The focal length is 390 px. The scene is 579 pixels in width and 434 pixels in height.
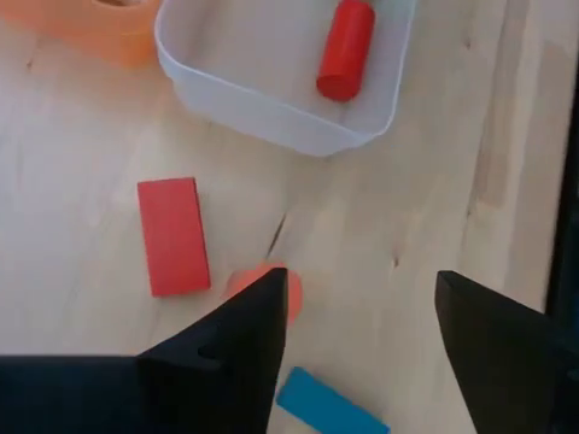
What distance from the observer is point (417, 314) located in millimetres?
267

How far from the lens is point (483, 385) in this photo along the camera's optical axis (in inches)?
3.03

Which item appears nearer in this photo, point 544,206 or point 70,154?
point 70,154

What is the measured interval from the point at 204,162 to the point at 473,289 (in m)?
0.191

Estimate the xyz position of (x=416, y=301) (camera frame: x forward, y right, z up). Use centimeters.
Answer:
(26.9, 9.0, -6.0)

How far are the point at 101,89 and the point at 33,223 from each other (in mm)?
85

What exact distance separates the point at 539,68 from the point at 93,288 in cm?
39.3

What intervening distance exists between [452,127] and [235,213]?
0.605 feet

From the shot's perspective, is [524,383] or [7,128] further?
[7,128]

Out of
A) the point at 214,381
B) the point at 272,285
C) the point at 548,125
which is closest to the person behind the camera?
the point at 214,381

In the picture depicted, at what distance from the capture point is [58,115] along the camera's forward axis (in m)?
0.227

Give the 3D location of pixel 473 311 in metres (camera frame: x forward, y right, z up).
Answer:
(0.080, 0.039, -0.020)

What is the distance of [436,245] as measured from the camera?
0.280 metres

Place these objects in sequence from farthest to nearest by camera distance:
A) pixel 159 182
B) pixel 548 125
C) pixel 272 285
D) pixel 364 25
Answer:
1. pixel 548 125
2. pixel 364 25
3. pixel 159 182
4. pixel 272 285

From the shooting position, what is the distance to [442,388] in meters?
0.264

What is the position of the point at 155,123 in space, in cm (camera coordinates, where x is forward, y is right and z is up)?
(24.0, -8.0, 5.6)

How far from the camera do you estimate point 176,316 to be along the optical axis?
0.227 metres

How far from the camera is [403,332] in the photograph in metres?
0.263

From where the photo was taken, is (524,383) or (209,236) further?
(209,236)

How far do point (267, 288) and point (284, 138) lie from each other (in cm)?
16.5

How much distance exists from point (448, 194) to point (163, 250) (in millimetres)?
206

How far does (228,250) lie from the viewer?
24.0 centimetres

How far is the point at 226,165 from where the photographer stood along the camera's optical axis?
0.248 m
